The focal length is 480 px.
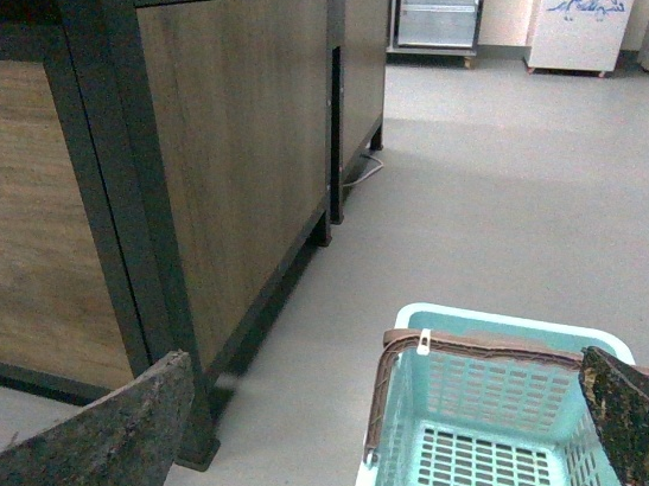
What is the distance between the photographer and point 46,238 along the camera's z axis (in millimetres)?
524

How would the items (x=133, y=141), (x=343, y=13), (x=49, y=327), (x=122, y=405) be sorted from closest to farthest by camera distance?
(x=122, y=405) < (x=133, y=141) < (x=49, y=327) < (x=343, y=13)

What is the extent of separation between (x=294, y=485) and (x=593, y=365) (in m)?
0.62

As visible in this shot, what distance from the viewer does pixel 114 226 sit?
479mm

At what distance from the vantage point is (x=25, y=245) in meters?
0.54

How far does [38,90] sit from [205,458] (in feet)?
1.63

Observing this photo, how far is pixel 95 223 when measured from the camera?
48.3 centimetres

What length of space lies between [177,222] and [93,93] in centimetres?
15.4

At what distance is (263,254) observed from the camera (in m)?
0.78

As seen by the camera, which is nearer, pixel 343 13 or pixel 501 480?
pixel 501 480

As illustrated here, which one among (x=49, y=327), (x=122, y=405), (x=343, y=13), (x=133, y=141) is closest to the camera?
(x=122, y=405)

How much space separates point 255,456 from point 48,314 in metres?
0.34

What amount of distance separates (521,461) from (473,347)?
326 mm

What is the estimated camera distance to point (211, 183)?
57.8 cm

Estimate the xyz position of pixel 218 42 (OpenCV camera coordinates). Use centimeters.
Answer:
(-12.2, -23.3, 56.0)

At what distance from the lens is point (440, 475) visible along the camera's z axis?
0.64m

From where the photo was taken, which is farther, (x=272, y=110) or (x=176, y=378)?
(x=272, y=110)

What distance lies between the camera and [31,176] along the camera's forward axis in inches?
19.13

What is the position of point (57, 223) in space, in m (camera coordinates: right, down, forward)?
(-0.284, -0.020, 0.507)

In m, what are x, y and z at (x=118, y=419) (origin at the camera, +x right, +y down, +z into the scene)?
(-0.033, 0.028, 0.075)

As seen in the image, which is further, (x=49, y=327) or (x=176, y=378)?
(x=49, y=327)

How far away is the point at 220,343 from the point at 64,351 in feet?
0.66

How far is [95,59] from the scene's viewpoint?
1.287 feet
